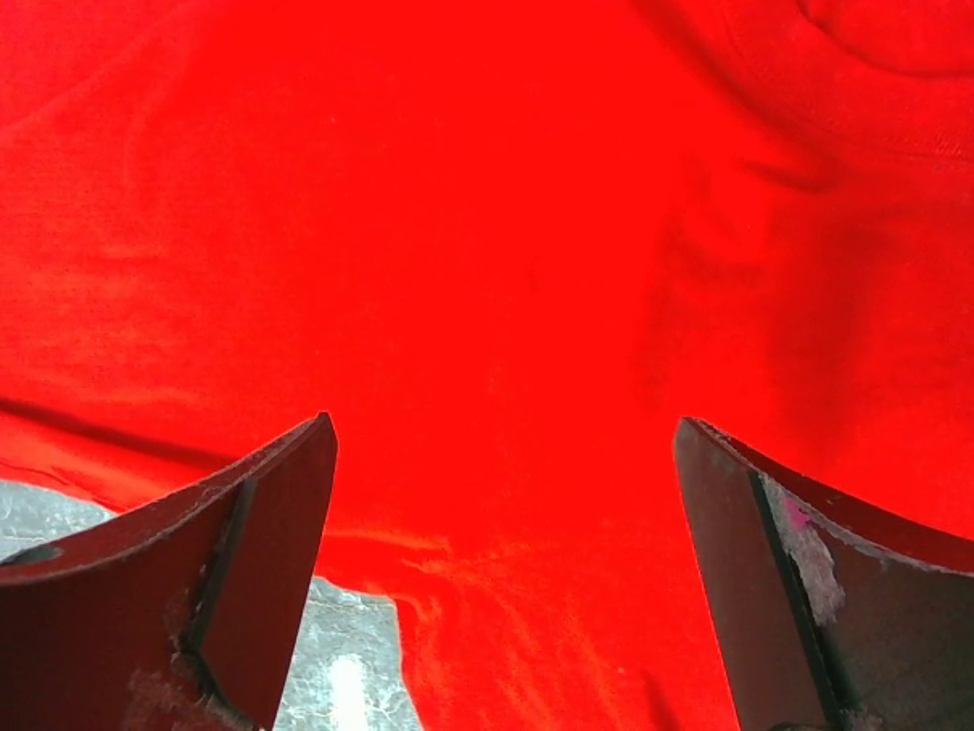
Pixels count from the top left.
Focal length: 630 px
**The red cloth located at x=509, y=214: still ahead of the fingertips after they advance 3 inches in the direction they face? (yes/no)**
yes

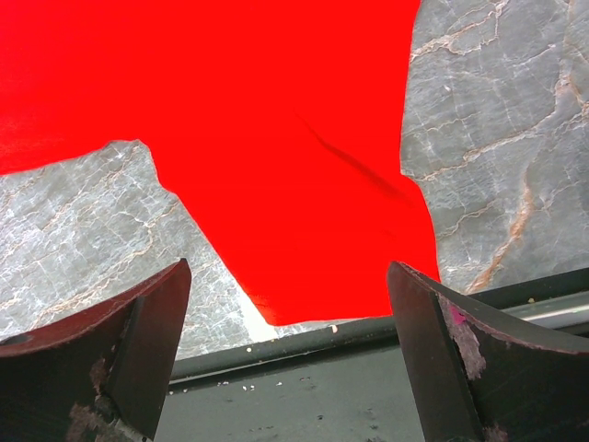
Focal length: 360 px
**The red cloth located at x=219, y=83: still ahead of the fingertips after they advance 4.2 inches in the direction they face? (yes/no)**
yes

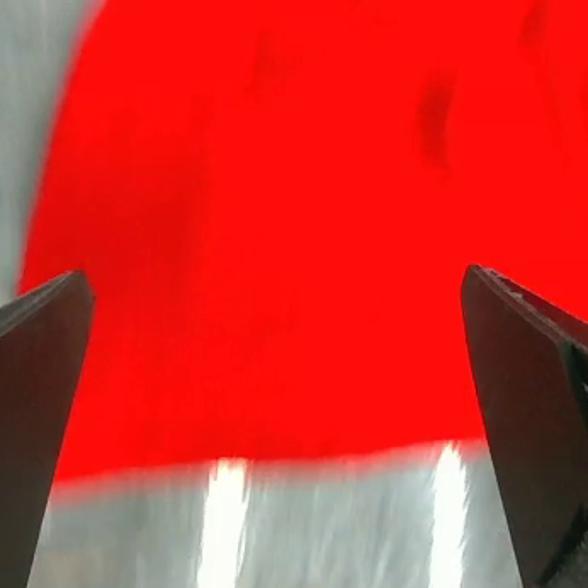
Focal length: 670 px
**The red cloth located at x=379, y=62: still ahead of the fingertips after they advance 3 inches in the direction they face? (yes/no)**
yes

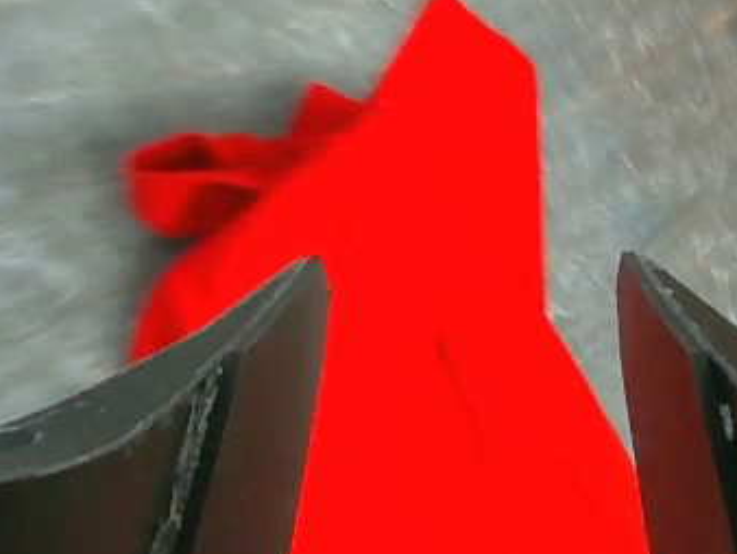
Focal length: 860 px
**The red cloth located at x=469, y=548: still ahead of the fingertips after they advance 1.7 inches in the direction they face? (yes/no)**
no

